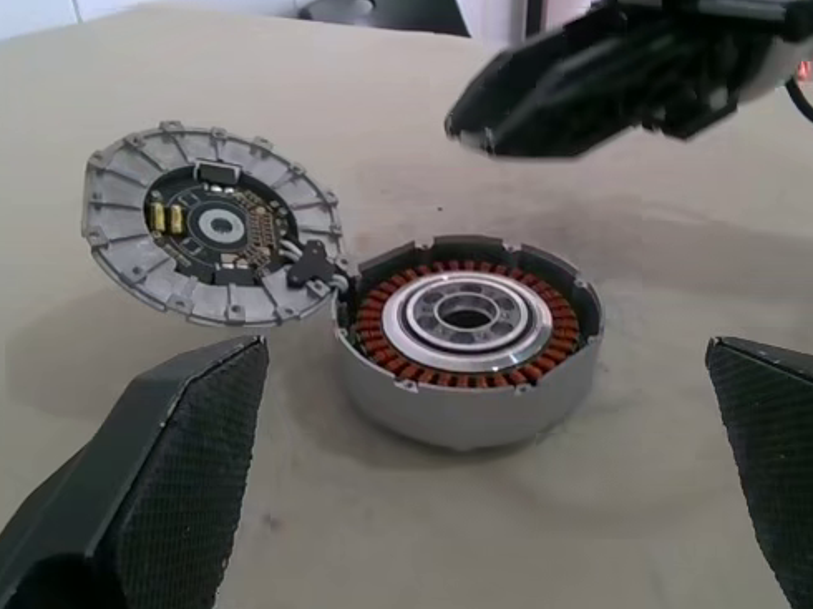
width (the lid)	9 cm
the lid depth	23 cm
